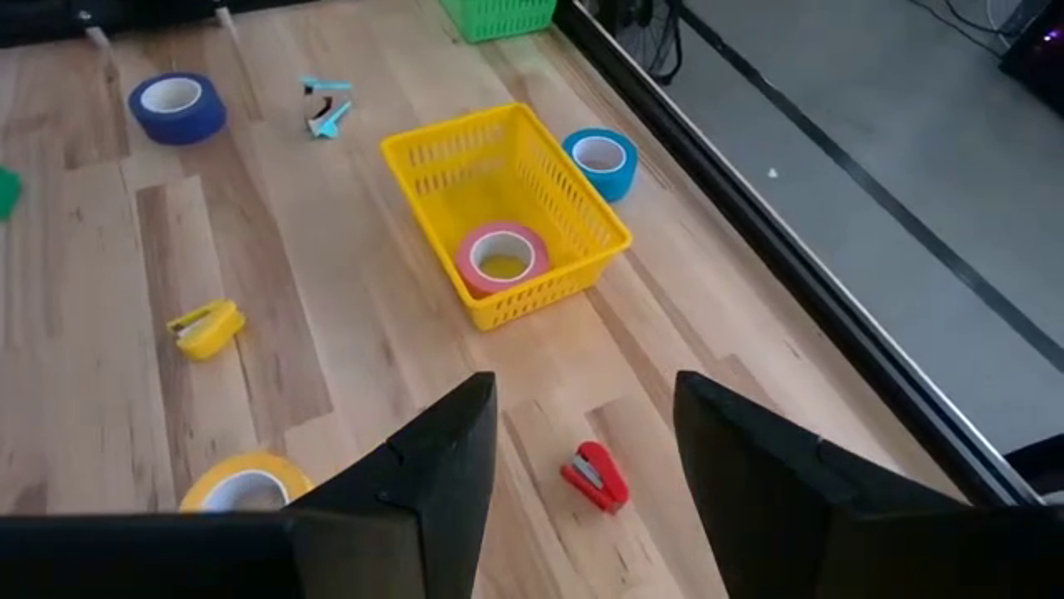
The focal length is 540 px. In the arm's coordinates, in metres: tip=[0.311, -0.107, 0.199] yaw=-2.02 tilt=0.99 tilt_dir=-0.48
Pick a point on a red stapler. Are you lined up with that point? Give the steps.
Red stapler: pixel (592, 475)
Where the gripper would land if lowered vertically: (542, 576)
Error right in the picture ~ 0.028 m
Error up in the picture ~ 0.049 m
Picture right, in the arm's axes = (cos(yaw), sin(yaw)) = (cos(-2.02), sin(-2.02)) = (-0.434, -0.901)
Picture up, in the arm's axes = (-sin(yaw), cos(yaw)) = (0.901, -0.434)
Move = error right * picture right + error up * picture up = 0.028 * (-0.434, -0.901) + 0.049 * (0.901, -0.434) = (0.032, -0.046) m
Goal = tip + move = (0.311, -0.107) + (0.032, -0.046) = (0.343, -0.153) m
Length of the move = sqrt(0.032**2 + (-0.046)**2) = 0.056 m
Lined up (within 0.02 m)? 0.056 >= 0.02, so no
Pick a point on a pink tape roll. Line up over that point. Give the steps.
Pink tape roll: pixel (501, 240)
Where the gripper would land if lowered vertically: (542, 576)
Error right in the picture ~ -0.029 m
Error up in the picture ~ 0.205 m
Picture right, in the arm's axes = (cos(yaw), sin(yaw)) = (cos(-2.02), sin(-2.02)) = (-0.434, -0.901)
Picture up, in the arm's axes = (-sin(yaw), cos(yaw)) = (0.901, -0.434)
Move = error right * picture right + error up * picture up = -0.029 * (-0.434, -0.901) + 0.205 * (0.901, -0.434) = (0.197, -0.063) m
Goal = tip + move = (0.311, -0.107) + (0.197, -0.063) = (0.508, -0.170) m
Length of the move = sqrt(0.197**2 + (-0.063)**2) = 0.207 m
Lined up before moving (within 0.02 m)? 0.207 >= 0.02, so no
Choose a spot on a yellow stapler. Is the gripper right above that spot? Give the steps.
Yellow stapler: pixel (205, 330)
Where the gripper would land if lowered vertically: (542, 576)
Error right in the picture ~ -0.202 m
Error up in the picture ~ 0.126 m
Picture right, in the arm's axes = (cos(yaw), sin(yaw)) = (cos(-2.02), sin(-2.02)) = (-0.434, -0.901)
Picture up, in the arm's axes = (-sin(yaw), cos(yaw)) = (0.901, -0.434)
Move = error right * picture right + error up * picture up = -0.202 * (-0.434, -0.901) + 0.126 * (0.901, -0.434) = (0.201, 0.127) m
Goal = tip + move = (0.311, -0.107) + (0.201, 0.127) = (0.512, 0.020) m
Length of the move = sqrt(0.201**2 + 0.127**2) = 0.238 m
Lined up (within 0.02 m)? 0.238 >= 0.02, so no
